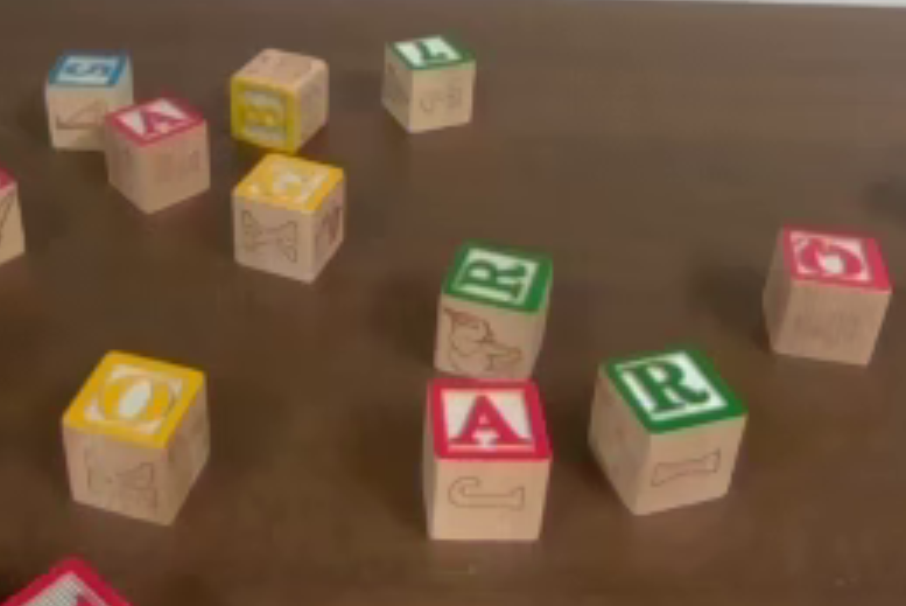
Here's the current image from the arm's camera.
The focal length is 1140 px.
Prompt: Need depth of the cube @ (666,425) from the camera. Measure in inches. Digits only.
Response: 11.8

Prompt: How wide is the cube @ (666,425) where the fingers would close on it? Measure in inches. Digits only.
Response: 1.7

